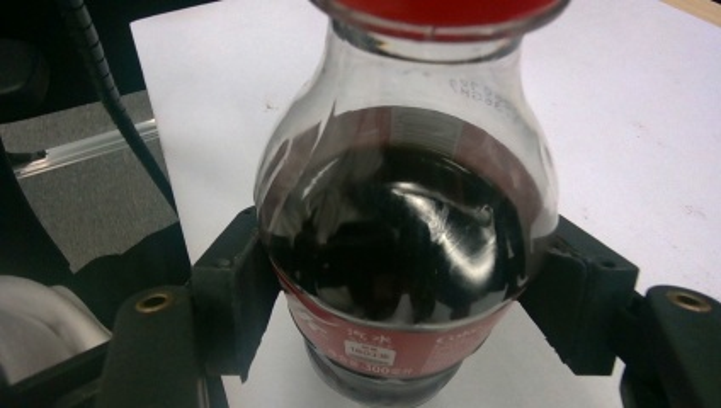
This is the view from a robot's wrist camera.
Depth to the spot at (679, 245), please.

Maybe 20 cm.

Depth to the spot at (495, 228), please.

Maybe 7 cm.

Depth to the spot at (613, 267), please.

Maybe 7 cm.

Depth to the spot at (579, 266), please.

Maybe 7 cm.

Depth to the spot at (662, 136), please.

Maybe 26 cm.

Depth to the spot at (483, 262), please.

Maybe 7 cm.

